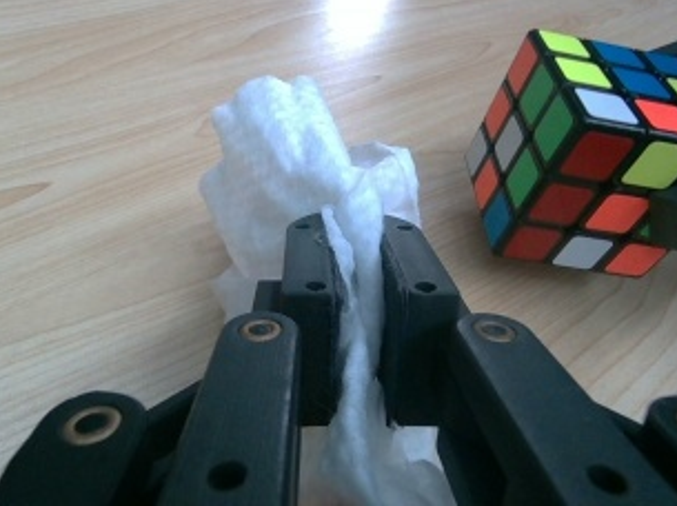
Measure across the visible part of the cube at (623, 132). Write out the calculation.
Physical span ≈ 7.3 cm
Edges: (596, 268), (640, 51)
Span in pixels = √((640 - 596)² + (268 - 51)²) = 221 px
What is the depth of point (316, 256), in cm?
8.7
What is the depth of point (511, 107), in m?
0.165
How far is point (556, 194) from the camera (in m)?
0.142
